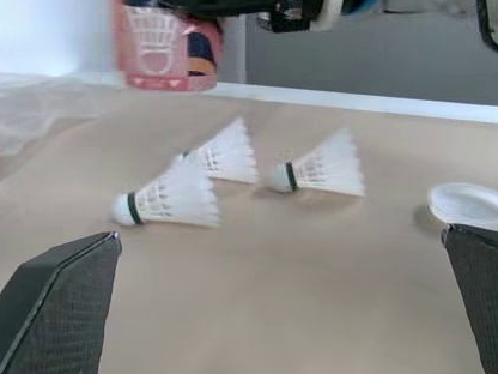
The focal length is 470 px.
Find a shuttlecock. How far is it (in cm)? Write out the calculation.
Pixel: (178, 198)
Edges: (128, 192), (213, 192)
Apparent size = 213 - 128 = 85 px
Real size ~ 6.8 cm
Depth = focal length * real size / apparent size = 470 * 6.8 / 85 = 37.6 cm
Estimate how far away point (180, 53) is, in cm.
33.6
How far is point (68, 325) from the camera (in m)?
0.074
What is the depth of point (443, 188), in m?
0.418
